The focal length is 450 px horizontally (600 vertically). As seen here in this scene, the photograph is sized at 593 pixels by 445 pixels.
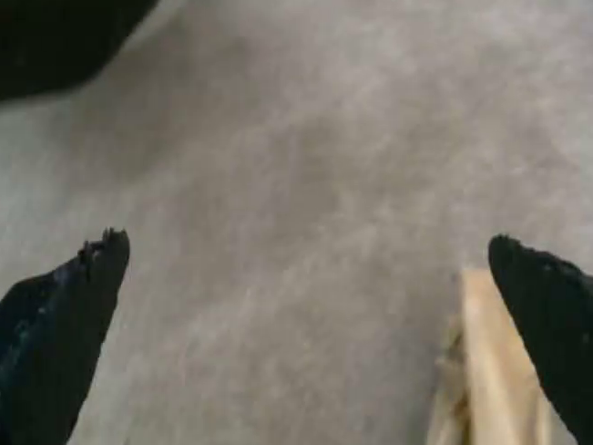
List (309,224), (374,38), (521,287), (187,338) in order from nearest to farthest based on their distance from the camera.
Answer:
(521,287)
(187,338)
(309,224)
(374,38)

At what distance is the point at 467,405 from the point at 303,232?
144 mm

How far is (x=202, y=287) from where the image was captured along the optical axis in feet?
0.986

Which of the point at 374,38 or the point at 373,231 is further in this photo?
the point at 374,38

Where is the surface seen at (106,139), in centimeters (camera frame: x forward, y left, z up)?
(36.4, 15.9, 5.2)

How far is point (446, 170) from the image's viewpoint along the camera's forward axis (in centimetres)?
36.2

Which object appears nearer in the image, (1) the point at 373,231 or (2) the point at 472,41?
(1) the point at 373,231

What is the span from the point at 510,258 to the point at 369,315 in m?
0.185

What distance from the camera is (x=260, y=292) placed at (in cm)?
30.1

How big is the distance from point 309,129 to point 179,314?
0.532ft

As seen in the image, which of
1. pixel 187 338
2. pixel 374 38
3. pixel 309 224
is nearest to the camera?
pixel 187 338

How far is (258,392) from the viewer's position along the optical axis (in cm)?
26.7

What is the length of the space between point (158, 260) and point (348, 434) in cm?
15.7

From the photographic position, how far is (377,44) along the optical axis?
17.18 inches

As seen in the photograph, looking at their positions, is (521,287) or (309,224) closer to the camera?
(521,287)

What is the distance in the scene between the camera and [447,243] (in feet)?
1.071

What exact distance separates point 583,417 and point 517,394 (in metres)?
0.136

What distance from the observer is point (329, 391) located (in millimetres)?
269

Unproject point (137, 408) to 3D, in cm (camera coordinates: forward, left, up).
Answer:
(25.9, 9.6, -8.4)

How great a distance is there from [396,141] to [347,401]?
0.582 ft

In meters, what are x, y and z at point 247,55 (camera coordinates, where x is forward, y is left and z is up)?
(0.422, 0.047, 0.118)

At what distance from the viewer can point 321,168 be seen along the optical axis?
35.7 centimetres

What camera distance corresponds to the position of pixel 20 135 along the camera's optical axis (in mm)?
362
